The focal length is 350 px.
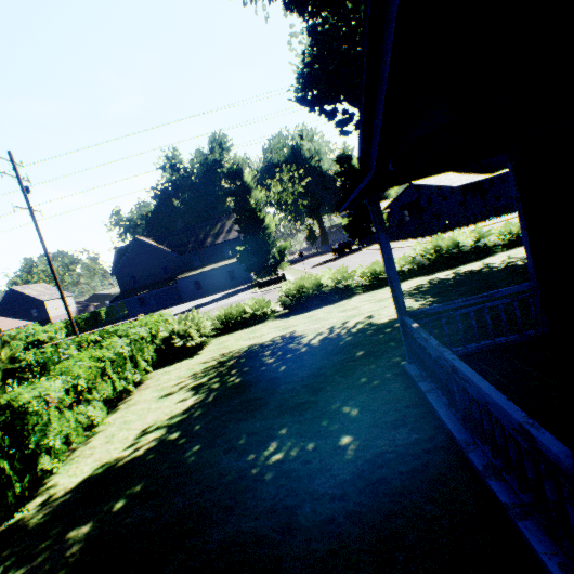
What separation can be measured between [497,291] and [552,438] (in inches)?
186

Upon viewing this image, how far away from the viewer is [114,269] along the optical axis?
5235 cm

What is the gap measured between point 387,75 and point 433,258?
55.2 feet

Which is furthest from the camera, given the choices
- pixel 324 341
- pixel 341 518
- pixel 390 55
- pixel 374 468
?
pixel 324 341

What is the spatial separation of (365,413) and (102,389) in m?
7.07

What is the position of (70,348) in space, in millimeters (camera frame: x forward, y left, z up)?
(17818, 11617, -3307)

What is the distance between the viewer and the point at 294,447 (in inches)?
217

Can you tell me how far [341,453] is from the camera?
5066 mm

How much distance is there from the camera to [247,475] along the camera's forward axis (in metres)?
5.09

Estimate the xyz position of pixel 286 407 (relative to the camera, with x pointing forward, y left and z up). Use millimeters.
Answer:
(7006, 21, -2474)

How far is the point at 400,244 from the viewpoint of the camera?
3840cm

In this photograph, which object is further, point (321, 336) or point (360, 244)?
point (360, 244)

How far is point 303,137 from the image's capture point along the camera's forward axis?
81.5 metres

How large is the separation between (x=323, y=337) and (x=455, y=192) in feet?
127

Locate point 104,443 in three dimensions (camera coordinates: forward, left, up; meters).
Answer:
(7.64, 4.22, -3.62)

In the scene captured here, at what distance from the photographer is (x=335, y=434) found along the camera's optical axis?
5587 millimetres

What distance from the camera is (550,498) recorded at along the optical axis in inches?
111

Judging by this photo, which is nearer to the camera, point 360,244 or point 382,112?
point 382,112

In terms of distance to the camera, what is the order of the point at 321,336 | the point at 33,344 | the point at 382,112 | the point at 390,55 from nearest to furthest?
the point at 390,55 → the point at 382,112 → the point at 321,336 → the point at 33,344

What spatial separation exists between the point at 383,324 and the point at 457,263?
8938 millimetres

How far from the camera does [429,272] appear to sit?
17.5 metres

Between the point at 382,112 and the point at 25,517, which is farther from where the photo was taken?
the point at 25,517

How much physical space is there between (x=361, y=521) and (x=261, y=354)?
7745mm
